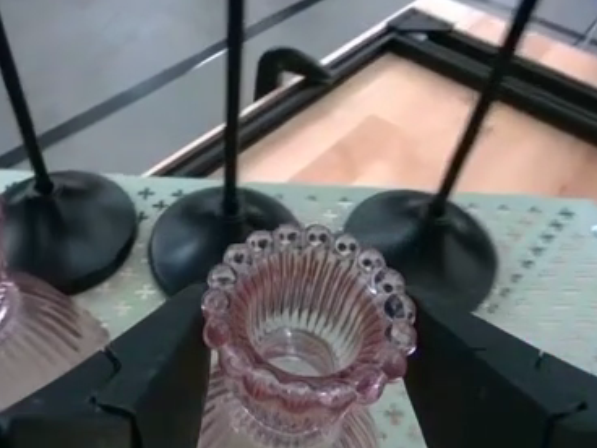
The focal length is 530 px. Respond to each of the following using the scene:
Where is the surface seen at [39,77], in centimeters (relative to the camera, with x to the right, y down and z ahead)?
(-100.7, -57.1, 195.3)

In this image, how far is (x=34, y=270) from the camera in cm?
19.7

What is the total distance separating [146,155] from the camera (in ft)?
5.66

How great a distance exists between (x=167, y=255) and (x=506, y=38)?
0.14 metres

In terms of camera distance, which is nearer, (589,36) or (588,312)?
(588,312)

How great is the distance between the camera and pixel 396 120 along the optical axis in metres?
0.53

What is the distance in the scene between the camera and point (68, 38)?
214.0 centimetres

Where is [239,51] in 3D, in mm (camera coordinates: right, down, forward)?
(-18, -53, 158)

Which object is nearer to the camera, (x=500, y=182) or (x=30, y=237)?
(x=30, y=237)

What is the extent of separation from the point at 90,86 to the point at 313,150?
1.72 metres

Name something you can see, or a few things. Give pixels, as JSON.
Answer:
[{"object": "pink glass holder", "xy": [305, 344]}]

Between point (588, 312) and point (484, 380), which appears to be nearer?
point (484, 380)

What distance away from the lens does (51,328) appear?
0.16 metres

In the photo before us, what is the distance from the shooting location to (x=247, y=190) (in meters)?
0.23

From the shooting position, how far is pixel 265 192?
0.25 metres

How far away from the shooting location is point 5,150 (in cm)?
167.5

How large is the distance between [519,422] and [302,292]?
0.05m

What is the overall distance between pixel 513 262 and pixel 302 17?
2.41 meters
